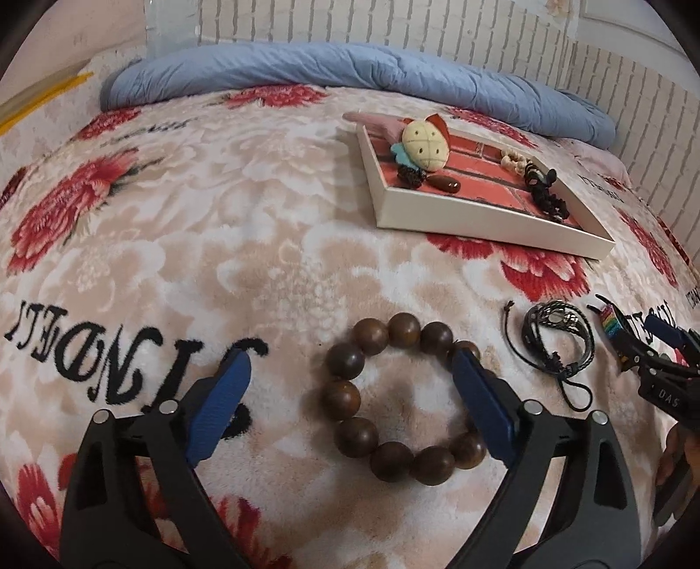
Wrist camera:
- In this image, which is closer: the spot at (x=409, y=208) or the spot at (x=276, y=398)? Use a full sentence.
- When the spot at (x=409, y=208) and the spot at (x=276, y=398) are compared by distance to the camera, the closer is the spot at (x=276, y=398).
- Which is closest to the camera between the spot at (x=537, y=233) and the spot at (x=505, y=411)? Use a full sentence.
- Measured from the camera, the closer of the spot at (x=537, y=233) and the spot at (x=505, y=411) is the spot at (x=505, y=411).
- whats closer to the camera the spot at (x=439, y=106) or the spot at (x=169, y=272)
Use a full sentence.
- Of the spot at (x=169, y=272) and the spot at (x=439, y=106), the one nearer the lens is the spot at (x=169, y=272).
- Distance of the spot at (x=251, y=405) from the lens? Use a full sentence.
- Looking through the camera, the spot at (x=251, y=405) is about 4.4 inches away.
